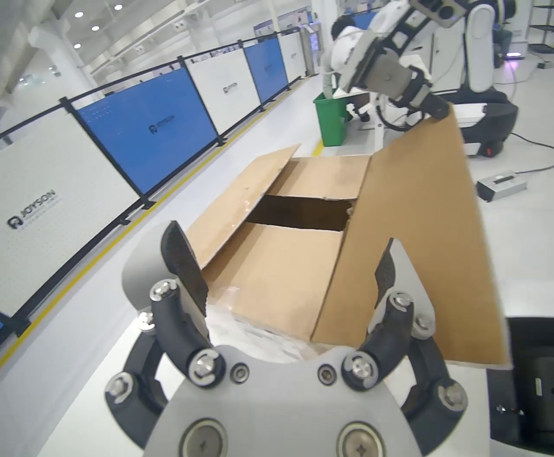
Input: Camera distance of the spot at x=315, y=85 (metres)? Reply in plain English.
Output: The camera is separated from the spot at x=315, y=85 by 4.17 metres.
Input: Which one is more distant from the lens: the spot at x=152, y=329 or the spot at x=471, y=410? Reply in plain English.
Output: Given the spot at x=152, y=329 and the spot at x=471, y=410, the farther one from the lens is the spot at x=471, y=410.
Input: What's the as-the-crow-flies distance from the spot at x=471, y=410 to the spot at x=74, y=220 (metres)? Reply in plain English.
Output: The direct distance between the spot at x=471, y=410 and the spot at x=74, y=220 works out to 2.62 metres.
